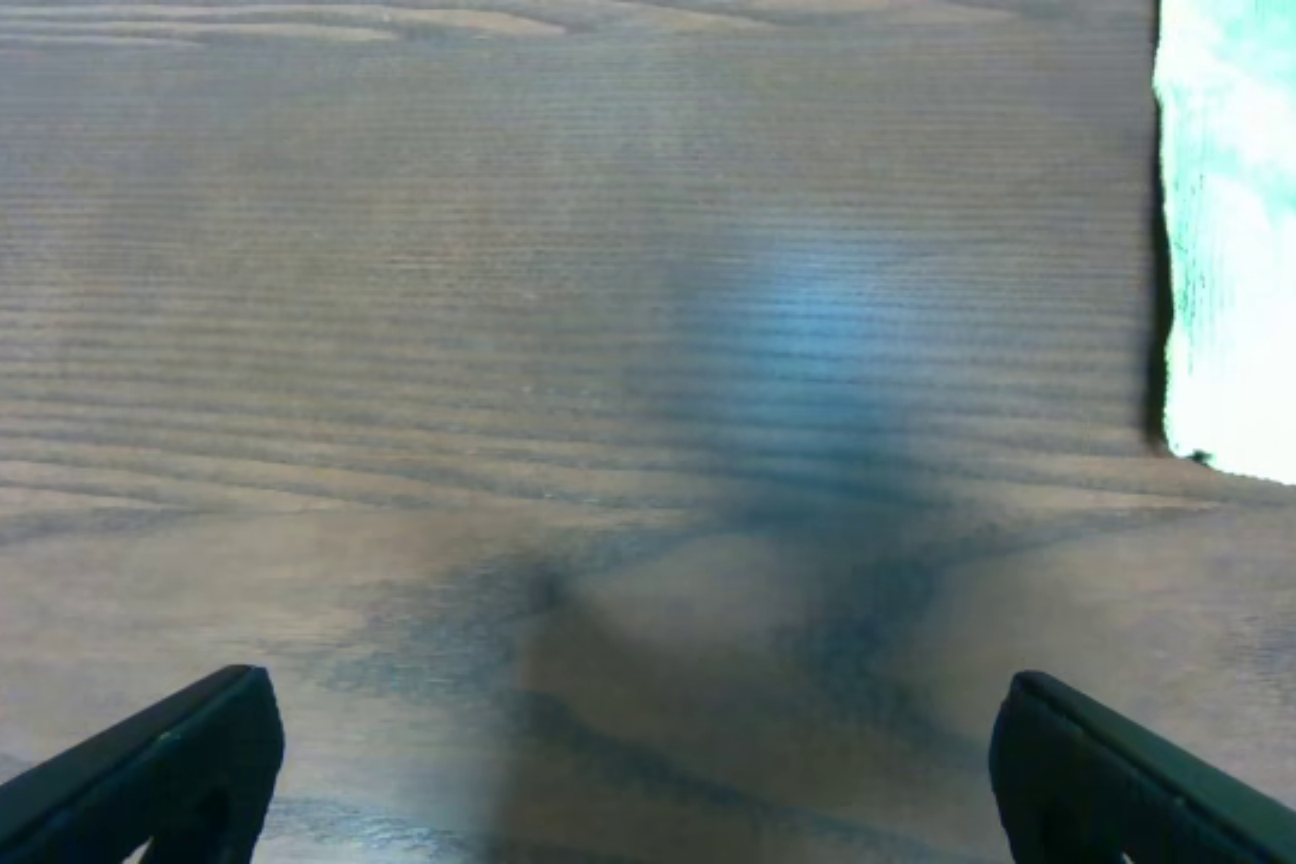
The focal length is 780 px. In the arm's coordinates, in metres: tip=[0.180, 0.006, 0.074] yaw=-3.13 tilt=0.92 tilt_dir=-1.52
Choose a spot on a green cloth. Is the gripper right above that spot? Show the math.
Green cloth: pixel (1270, 63)
Spot straight below the gripper: (640, 759)
Error right in the image ≈ 0.206 m
Error up in the image ≈ 0.212 m
Image right, in the arm's axes = (cos(yaw), sin(yaw)) = (cos(-3.13), sin(-3.13)) = (-1.000, -0.012)
Image up, in the arm's axes = (-sin(yaw), cos(yaw)) = (0.012, -1.000)
Move = error right × image right + error up × image up = 0.206 × (-1.000, -0.012) + 0.212 × (0.012, -1.000) = (-0.203, -0.214) m
Goal = tip + move = (0.180, 0.006) + (-0.203, -0.214) = (-0.023, -0.208) m
Length of the move = √((-0.203)² + (-0.214)²) = 0.295 m
Lined up (within 0.02 m)? 0.295 ≥ 0.02, so no
